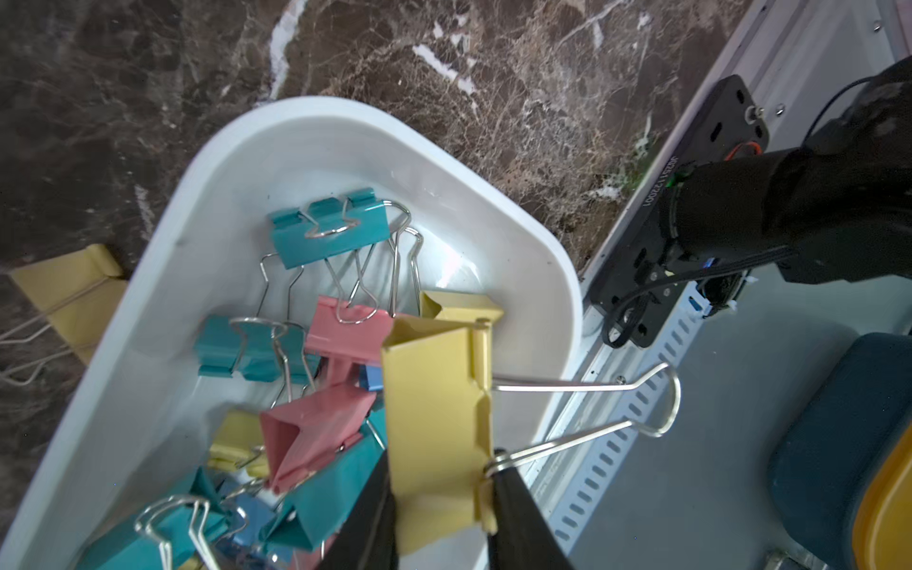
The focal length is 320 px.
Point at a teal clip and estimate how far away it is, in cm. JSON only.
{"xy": [318, 505], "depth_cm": 12.0}
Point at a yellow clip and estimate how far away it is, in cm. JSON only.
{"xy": [435, 357], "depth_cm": 7.3}
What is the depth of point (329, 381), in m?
0.161
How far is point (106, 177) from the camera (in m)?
0.137
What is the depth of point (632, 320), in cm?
23.4
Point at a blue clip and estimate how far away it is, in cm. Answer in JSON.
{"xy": [346, 224], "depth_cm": 14.5}
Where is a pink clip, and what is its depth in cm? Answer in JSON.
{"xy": [308, 426], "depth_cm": 12.0}
